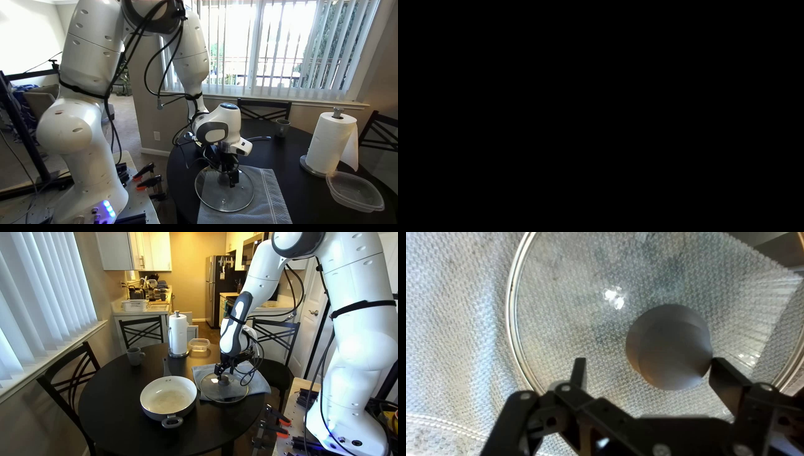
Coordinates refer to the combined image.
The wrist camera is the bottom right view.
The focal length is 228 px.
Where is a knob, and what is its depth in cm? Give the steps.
Pixel: (668, 349)
Opposite edges: (660, 305), (675, 390)
Size in the image = sqrt((675 - 660)**2 + (390 - 305)**2) = 86 px
Real size ~ 6.1 cm
Distance = focal length * real size / size in the image = 228 * 6.1 / 86 = 16.2 cm
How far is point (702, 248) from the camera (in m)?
0.18
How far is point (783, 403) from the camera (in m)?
0.11
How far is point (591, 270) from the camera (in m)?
0.18
